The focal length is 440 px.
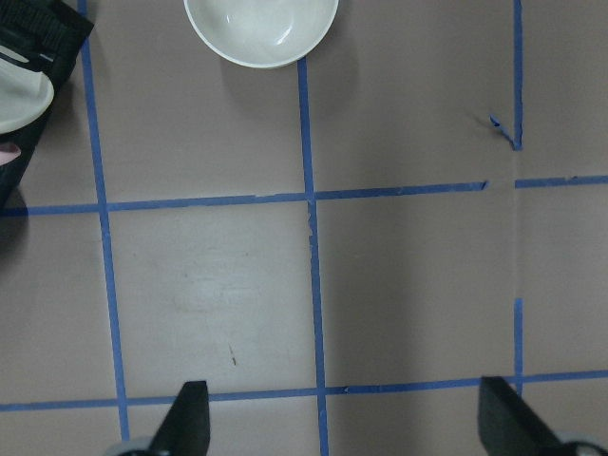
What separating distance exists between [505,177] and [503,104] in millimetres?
83

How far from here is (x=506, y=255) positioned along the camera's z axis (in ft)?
1.705

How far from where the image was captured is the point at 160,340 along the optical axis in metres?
0.526

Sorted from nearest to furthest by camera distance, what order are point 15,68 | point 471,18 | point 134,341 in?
1. point 15,68
2. point 471,18
3. point 134,341

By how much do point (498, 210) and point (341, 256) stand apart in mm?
190

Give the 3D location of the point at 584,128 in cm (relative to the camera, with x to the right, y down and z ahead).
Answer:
(32.1, -11.7, 50.6)

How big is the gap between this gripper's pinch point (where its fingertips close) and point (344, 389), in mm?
401

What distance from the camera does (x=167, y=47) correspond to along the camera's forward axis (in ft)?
1.607

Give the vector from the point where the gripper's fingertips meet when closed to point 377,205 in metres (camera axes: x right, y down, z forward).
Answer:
(0.070, -0.086, 0.352)

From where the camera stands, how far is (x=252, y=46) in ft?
1.577

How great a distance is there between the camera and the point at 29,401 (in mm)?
531

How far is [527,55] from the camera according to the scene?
0.497 m

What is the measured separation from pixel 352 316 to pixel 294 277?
8.4 cm

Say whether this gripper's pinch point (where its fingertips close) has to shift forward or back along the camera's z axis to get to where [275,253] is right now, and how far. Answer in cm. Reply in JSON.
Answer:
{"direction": "forward", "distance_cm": 35.7}

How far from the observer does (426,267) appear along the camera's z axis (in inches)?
20.50

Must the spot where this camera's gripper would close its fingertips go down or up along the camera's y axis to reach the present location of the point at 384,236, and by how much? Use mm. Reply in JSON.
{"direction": "up", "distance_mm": 50}

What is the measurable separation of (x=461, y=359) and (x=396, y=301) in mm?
108

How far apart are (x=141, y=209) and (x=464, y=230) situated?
376 mm

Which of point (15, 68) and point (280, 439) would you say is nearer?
point (15, 68)

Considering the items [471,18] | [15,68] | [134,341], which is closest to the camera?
[15,68]

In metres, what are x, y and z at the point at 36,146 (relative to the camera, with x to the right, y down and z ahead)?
(-0.306, -0.094, 0.499)

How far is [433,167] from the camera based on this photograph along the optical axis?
1.667 ft

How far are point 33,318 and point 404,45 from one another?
534mm

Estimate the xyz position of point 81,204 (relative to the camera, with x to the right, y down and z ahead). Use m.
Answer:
(-0.259, -0.029, 0.507)

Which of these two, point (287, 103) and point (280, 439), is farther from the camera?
point (280, 439)

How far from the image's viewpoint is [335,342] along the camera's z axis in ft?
1.737
